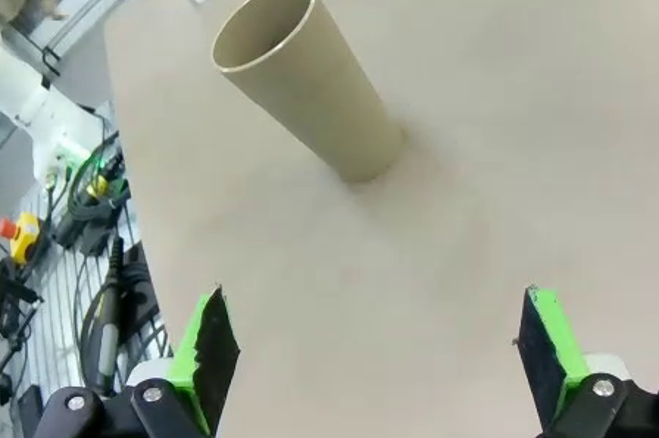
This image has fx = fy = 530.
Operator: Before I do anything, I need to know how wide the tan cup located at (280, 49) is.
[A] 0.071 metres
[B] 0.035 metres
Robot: A
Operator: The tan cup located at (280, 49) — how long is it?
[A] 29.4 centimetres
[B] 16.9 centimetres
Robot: B
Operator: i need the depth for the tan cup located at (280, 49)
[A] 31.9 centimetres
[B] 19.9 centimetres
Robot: A
